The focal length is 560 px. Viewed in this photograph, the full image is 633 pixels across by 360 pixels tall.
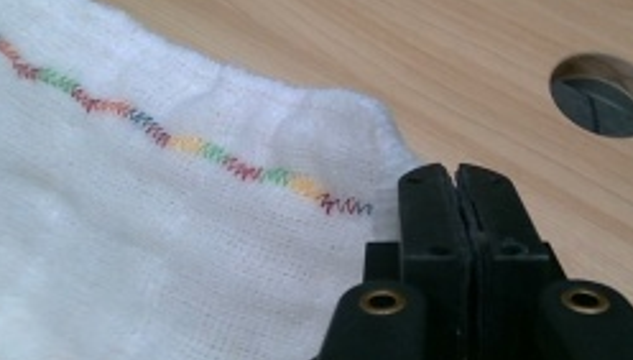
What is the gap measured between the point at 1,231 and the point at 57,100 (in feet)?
0.155

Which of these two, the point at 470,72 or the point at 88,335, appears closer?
the point at 88,335

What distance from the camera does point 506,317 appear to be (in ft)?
0.244

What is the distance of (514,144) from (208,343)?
13.6 cm

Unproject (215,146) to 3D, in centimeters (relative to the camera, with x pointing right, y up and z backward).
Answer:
(-2.8, 1.0, -16.6)

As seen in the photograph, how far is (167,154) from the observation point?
0.165 meters

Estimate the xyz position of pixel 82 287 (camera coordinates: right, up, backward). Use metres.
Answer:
(-0.069, -0.032, -0.179)

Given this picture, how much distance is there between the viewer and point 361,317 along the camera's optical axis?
2.63 inches

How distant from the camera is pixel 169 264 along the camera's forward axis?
0.164 meters

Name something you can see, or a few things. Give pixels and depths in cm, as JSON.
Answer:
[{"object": "cloth", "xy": [57, 248], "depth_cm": 18.4}]

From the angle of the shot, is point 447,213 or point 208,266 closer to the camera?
point 447,213

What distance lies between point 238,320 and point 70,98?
3.37 inches

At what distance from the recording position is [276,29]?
25.6cm

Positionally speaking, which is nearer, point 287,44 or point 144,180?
point 144,180

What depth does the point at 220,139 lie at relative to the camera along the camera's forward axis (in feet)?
0.551

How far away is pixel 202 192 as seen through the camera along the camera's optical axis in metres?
0.161

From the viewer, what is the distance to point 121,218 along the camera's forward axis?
173mm

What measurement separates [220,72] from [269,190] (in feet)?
0.151
